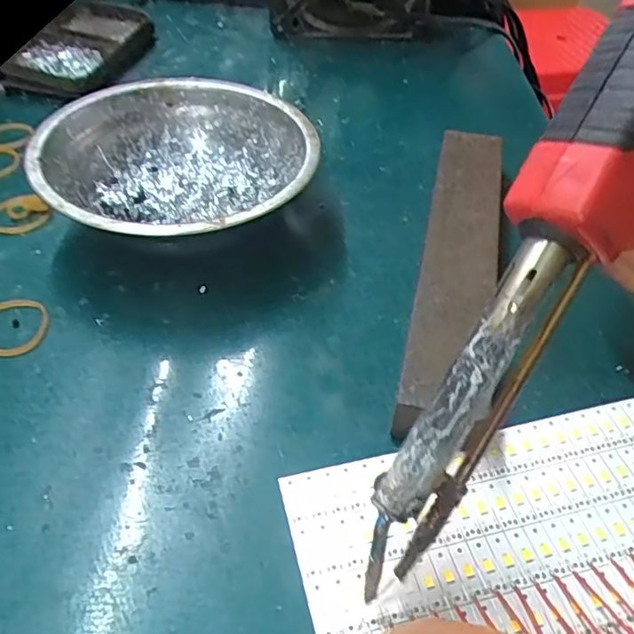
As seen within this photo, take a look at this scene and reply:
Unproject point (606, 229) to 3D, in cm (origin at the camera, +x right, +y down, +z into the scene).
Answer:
(7.4, -2.2, 15.4)

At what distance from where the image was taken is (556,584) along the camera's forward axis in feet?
0.586

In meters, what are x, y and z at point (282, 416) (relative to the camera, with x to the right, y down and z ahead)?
(-0.012, 0.036, 0.217)

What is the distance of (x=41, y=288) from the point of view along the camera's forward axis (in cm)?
26.0

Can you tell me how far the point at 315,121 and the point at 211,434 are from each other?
228mm

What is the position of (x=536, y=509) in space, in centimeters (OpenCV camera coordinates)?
(7.2, 6.3, 19.5)

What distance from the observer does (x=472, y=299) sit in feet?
0.775

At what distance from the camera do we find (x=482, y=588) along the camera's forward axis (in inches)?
6.98

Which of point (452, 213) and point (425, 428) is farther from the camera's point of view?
point (452, 213)

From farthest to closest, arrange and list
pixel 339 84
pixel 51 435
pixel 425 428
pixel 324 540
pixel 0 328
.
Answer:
1. pixel 339 84
2. pixel 0 328
3. pixel 51 435
4. pixel 324 540
5. pixel 425 428

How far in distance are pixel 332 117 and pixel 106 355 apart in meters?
0.214

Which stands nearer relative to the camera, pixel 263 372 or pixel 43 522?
pixel 43 522

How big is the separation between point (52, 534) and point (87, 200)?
159mm

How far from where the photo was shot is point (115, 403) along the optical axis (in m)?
0.221

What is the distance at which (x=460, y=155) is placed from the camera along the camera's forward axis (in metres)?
0.314

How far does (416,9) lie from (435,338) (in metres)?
0.322

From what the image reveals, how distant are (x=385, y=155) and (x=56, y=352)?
21.0cm

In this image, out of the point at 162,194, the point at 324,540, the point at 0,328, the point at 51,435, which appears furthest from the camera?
the point at 162,194

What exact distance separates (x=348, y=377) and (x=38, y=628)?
0.127m

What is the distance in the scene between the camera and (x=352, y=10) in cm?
44.1

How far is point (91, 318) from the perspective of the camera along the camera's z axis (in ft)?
0.822

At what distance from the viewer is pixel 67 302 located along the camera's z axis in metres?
0.255
